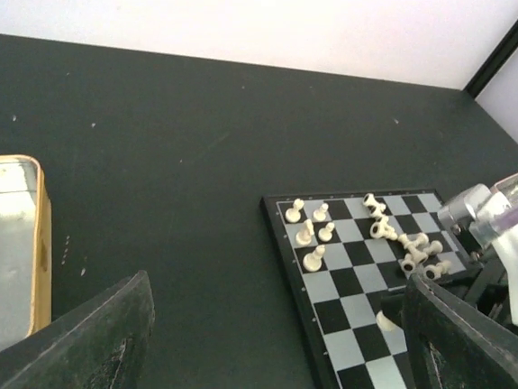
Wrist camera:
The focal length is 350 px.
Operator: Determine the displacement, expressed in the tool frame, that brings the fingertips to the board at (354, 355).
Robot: 6.9cm right, 22.1cm down, 15.1cm forward
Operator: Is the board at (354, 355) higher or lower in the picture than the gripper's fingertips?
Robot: lower
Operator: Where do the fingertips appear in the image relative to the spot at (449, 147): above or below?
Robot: below
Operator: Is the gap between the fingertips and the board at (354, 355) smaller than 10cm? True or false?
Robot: false
